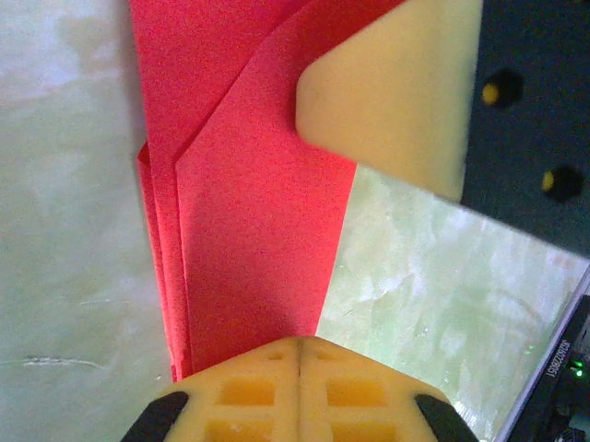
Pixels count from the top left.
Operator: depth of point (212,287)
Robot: Approx. 7.5 cm.
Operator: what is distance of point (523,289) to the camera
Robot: Approx. 22.0 cm.
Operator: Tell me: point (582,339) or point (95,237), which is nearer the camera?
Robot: Point (95,237).
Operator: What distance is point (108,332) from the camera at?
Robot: Approx. 6.4 cm.
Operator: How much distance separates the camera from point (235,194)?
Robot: Approx. 7.5 cm.
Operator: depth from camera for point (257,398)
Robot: Approx. 7.1 cm.
